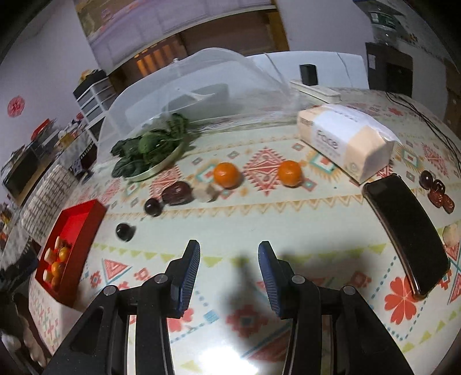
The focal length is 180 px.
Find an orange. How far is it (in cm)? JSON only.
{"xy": [290, 173], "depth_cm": 20.5}
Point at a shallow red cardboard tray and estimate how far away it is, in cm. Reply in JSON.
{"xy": [77, 224], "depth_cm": 32.9}
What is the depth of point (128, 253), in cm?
22.7
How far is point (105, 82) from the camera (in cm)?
103.7
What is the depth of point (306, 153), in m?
0.255
